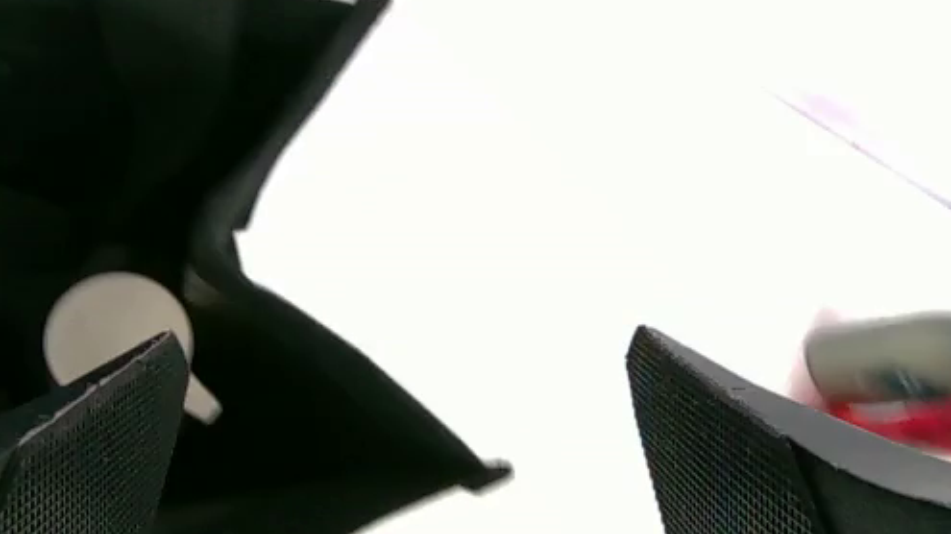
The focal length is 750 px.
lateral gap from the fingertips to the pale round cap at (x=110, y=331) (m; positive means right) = -0.108
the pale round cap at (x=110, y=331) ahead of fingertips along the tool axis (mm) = 70
